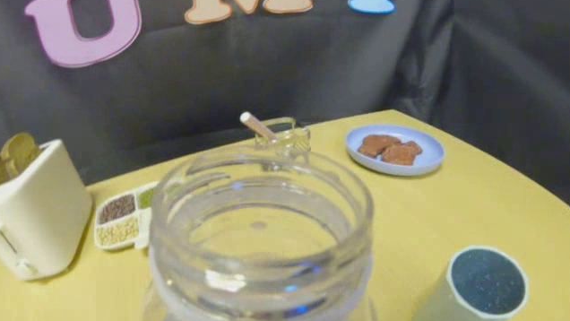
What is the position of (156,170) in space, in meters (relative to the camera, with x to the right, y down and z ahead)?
(-0.262, 0.017, 0.562)

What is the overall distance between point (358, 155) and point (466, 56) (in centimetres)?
86.8

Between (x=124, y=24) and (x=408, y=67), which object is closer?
(x=124, y=24)

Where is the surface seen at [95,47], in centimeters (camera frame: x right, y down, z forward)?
(-42.1, -32.9, 53.5)

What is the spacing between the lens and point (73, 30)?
0.489 meters

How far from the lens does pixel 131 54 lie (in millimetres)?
585

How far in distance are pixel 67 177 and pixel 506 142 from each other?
1.306 m

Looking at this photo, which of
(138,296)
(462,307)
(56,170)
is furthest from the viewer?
(56,170)

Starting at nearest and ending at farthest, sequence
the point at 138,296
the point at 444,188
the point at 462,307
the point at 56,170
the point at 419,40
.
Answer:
the point at 462,307
the point at 138,296
the point at 56,170
the point at 444,188
the point at 419,40

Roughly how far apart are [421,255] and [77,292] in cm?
44.5

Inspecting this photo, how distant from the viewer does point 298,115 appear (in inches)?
32.97

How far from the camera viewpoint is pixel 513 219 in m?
0.368

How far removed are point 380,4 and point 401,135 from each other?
54.5 centimetres

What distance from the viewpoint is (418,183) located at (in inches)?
18.71

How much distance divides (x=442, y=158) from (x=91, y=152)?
2.588ft

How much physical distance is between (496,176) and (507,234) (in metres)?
0.207

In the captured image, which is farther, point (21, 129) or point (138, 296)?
point (21, 129)

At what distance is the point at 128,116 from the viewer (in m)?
0.645

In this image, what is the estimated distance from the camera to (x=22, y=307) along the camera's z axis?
22.9cm

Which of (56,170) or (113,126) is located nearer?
(56,170)

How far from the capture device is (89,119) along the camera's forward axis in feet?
1.965

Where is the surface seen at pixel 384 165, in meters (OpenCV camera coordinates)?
(0.173, 0.005, 0.495)

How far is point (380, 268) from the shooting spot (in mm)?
306
